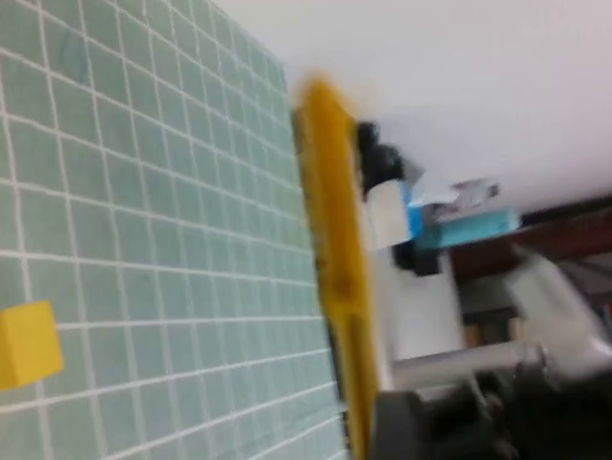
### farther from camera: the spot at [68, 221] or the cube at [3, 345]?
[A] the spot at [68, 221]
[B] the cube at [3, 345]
[A] the spot at [68, 221]

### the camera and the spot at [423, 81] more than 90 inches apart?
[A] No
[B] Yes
[A] No

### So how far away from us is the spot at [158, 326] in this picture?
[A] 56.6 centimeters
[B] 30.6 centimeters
[A] 56.6 centimeters

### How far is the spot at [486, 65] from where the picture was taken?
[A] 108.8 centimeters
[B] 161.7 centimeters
[A] 108.8 centimeters

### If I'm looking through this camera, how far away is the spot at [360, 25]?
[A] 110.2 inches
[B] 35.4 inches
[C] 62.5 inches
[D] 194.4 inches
[B] 35.4 inches

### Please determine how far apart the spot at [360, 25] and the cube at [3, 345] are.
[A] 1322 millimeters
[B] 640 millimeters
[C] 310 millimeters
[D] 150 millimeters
[B] 640 millimeters

